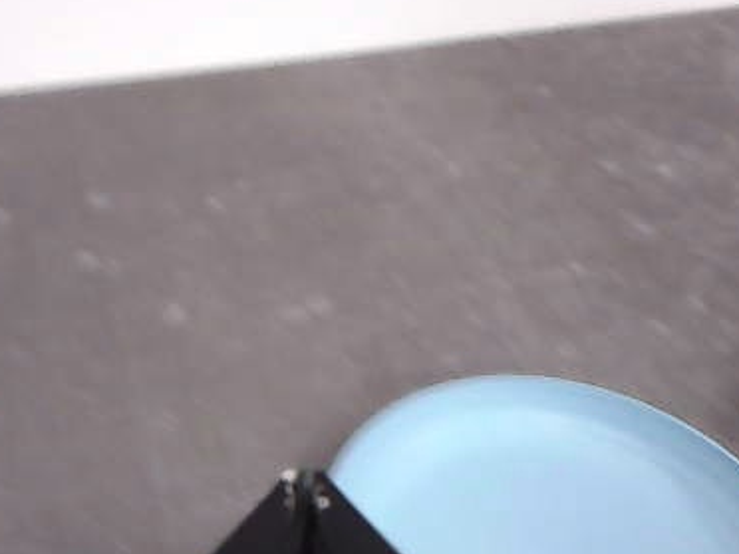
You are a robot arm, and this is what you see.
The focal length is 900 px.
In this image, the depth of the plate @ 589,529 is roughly 16.1 in.
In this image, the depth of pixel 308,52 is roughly 32.9 in.
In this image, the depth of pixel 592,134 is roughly 29.6 in.
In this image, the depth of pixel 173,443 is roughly 17.2 in.
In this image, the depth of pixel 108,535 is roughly 15.3 in.
